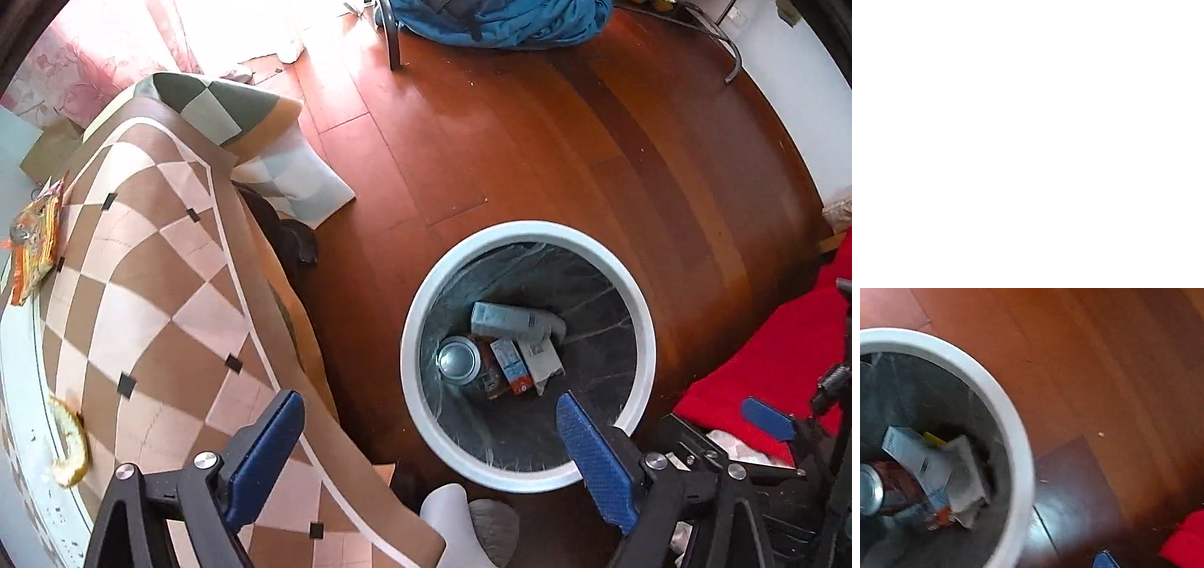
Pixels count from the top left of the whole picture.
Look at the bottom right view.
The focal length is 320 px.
Of the trash bin @ (1017, 522) and the can @ (867, 491), the camera is farther from the can.
The camera sees the point at (914, 435) at a depth of 38.7 cm.
The z-distance from the camera to the point at (1187, 489) is 51.2 cm.
The point at (918, 407) is at a depth of 35.3 cm.
